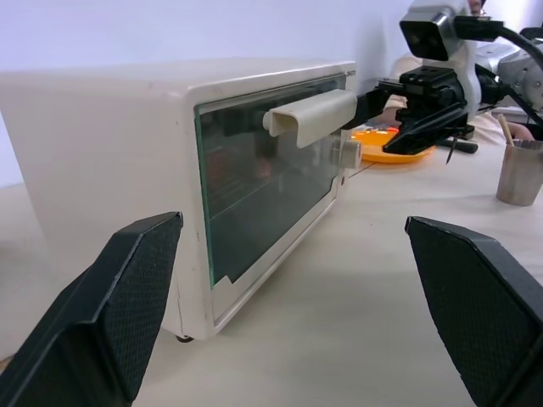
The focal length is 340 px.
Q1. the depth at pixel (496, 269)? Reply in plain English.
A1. Pixel (496, 269) has a depth from the camera of 0.067 meters.

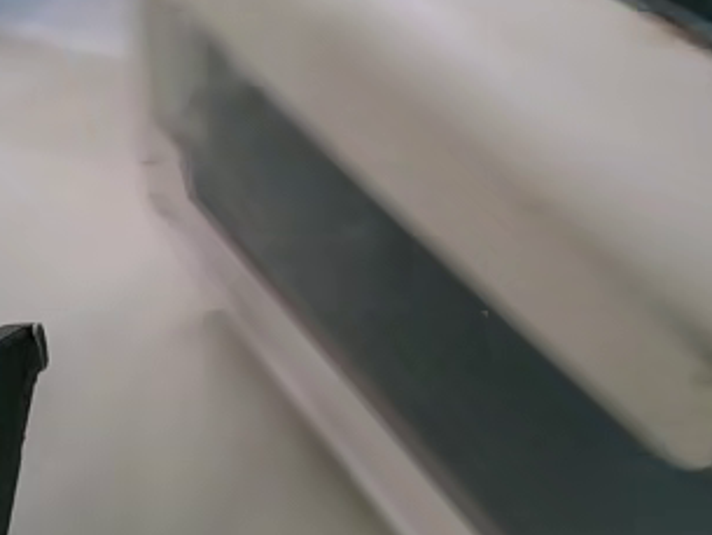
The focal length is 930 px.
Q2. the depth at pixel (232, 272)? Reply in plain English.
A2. Pixel (232, 272) has a depth from the camera of 0.240 meters.

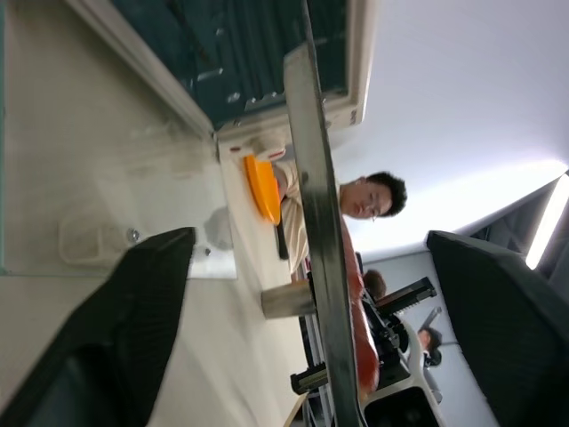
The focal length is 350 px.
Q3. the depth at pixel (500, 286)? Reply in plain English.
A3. Pixel (500, 286) has a depth from the camera of 0.069 meters.

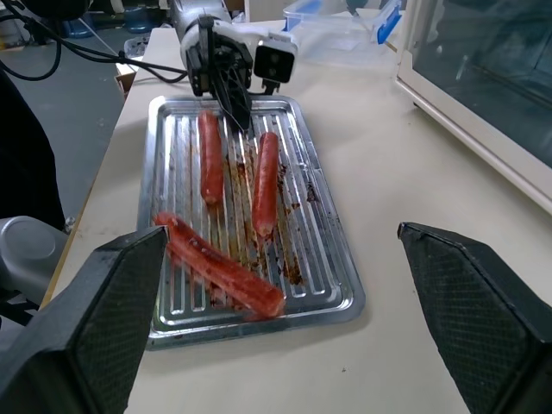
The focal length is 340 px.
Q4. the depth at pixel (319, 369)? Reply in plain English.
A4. Pixel (319, 369) has a depth from the camera of 0.187 meters.

